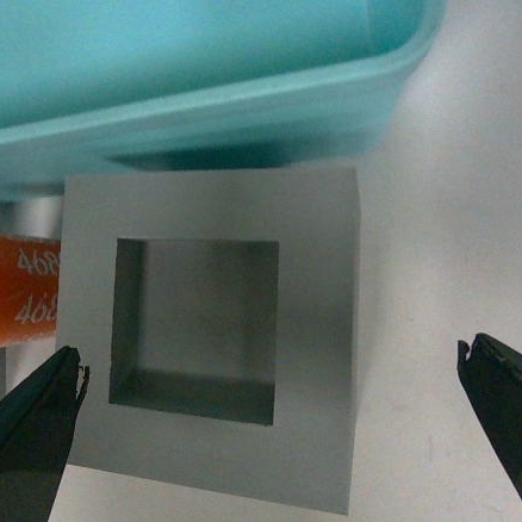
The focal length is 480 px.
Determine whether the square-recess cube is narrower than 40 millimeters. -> No.
